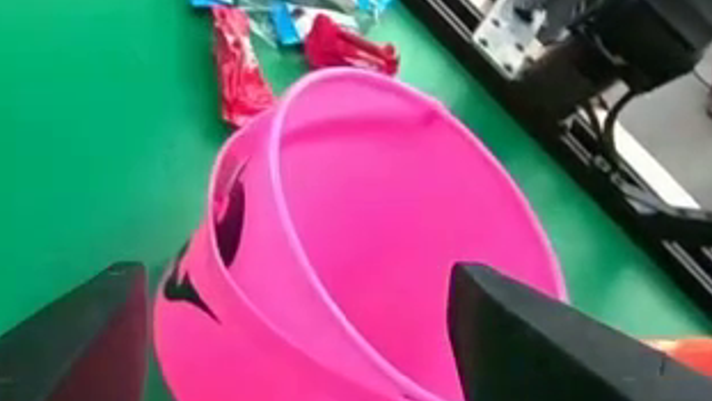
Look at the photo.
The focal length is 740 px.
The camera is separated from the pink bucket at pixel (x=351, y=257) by 37.8 centimeters.
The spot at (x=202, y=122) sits 40.4 centimeters from the camera.
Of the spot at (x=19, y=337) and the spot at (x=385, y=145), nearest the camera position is the spot at (x=19, y=337).
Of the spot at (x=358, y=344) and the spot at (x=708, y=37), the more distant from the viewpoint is the spot at (x=708, y=37).
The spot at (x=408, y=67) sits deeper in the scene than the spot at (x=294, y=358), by 35.5 centimeters.
